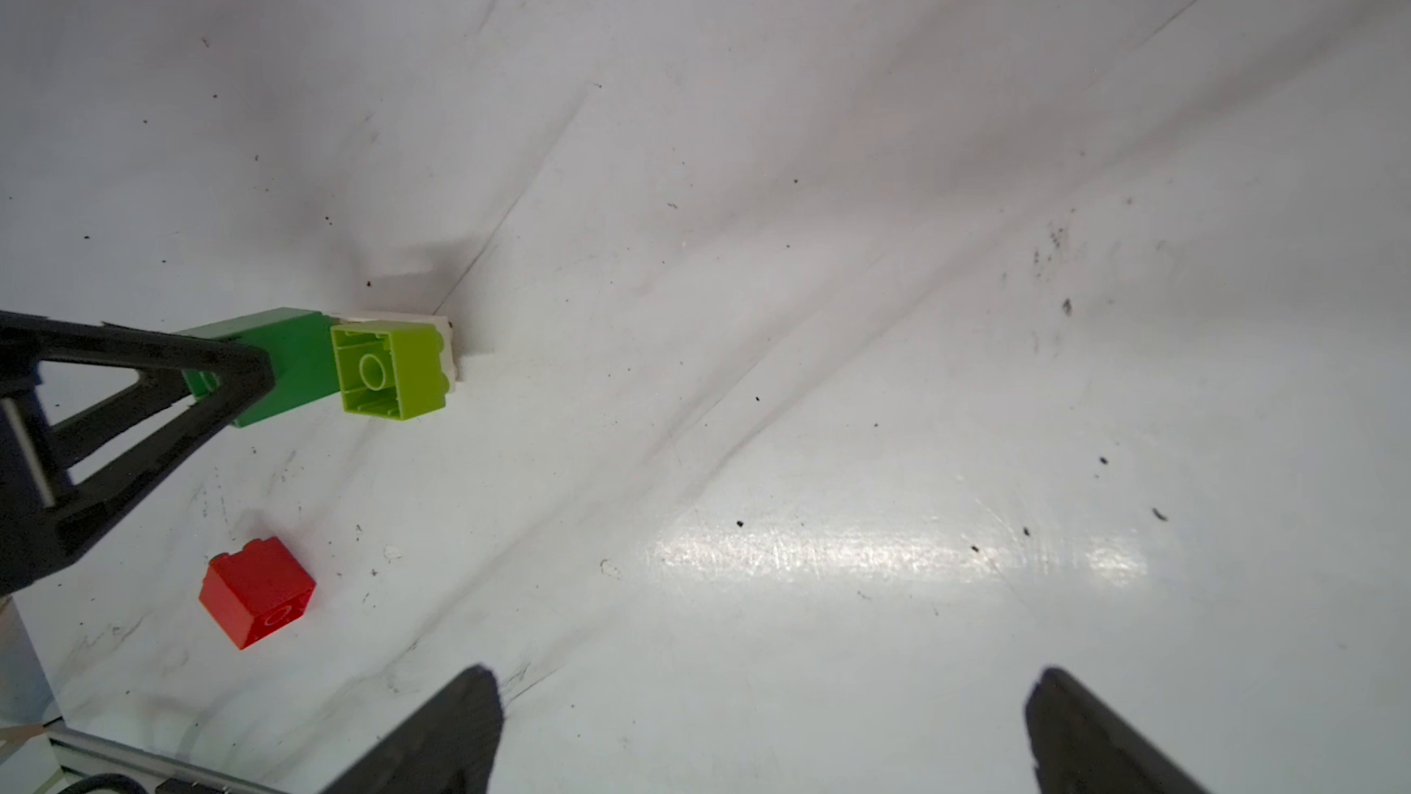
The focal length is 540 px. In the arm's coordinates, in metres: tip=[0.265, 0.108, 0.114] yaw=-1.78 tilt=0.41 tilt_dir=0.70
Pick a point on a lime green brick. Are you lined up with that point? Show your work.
Lime green brick: at (386, 351)
Spot straight below the gripper: (862, 485)
Error right in the picture ≈ -0.177 m
Error up in the picture ≈ 0.040 m
Picture right, in the arm's axes = (cos(yaw), sin(yaw)) = (cos(-1.78), sin(-1.78)) = (-0.208, -0.978)
Picture up, in the arm's axes = (-sin(yaw), cos(yaw)) = (0.978, -0.208)
Move = error right × picture right + error up × picture up = -0.177 × (-0.208, -0.978) + 0.040 × (0.978, -0.208) = (0.076, 0.165) m
Target = tip + move = (0.265, 0.108) + (0.076, 0.165) = (0.341, 0.273) m
Distance to move = √(0.076² + 0.165²) = 0.182 m
Lined up (within 0.02 m)? 0.182 ≥ 0.02, so no
